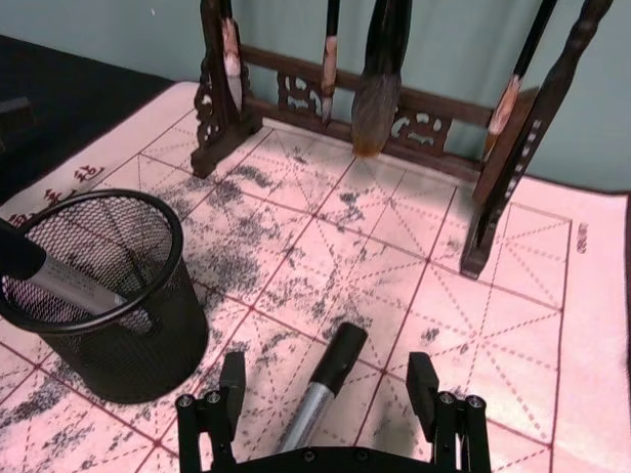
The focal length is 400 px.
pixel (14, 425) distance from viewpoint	0.23 meters
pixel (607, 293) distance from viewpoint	0.29 meters
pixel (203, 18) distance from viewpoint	0.31 meters
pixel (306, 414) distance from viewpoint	0.22 meters
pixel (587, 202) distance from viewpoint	0.36 meters
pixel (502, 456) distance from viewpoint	0.22 meters
